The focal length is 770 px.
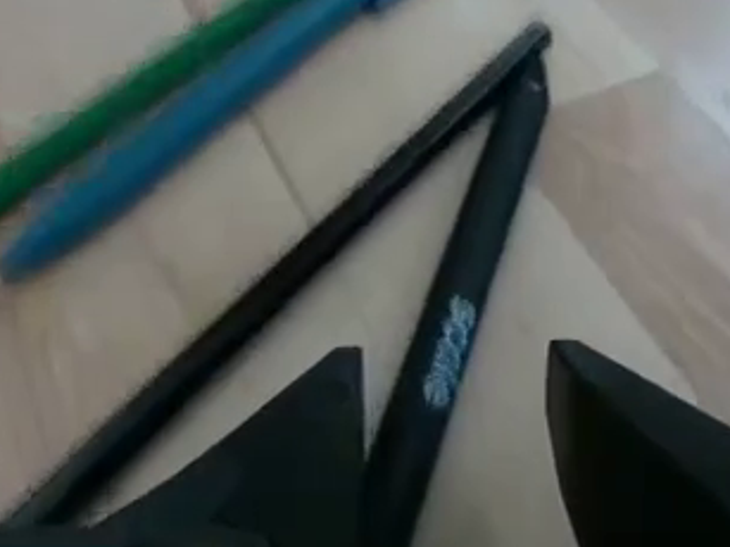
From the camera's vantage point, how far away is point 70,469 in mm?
111

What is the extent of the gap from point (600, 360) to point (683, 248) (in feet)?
0.19

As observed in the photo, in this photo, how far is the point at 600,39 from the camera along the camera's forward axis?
0.18 metres

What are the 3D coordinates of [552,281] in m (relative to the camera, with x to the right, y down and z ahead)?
(0.034, 0.001, 0.138)

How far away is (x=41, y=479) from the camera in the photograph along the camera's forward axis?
11.4 cm

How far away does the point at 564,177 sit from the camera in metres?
0.15

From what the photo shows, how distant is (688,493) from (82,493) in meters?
0.08

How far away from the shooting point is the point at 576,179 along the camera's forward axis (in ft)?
0.50

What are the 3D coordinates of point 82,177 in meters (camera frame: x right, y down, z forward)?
(-0.051, -0.018, 0.140)

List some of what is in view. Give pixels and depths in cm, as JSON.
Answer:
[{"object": "teal-blue pen", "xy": [236, 82], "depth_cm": 15.3}, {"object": "green pencil", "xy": [91, 120], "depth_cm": 14.5}, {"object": "black pen", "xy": [450, 317], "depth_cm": 12.4}, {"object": "thinner black stick", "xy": [291, 286], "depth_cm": 13.1}]

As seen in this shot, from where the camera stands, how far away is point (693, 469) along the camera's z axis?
67 millimetres

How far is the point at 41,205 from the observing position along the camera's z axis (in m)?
0.14

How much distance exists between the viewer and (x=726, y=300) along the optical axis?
0.456 feet

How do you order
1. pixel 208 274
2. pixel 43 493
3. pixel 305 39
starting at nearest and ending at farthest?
pixel 43 493
pixel 208 274
pixel 305 39

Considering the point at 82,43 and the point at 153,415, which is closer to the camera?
the point at 153,415

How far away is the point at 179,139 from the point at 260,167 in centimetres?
1.6

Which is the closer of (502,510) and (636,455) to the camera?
(636,455)
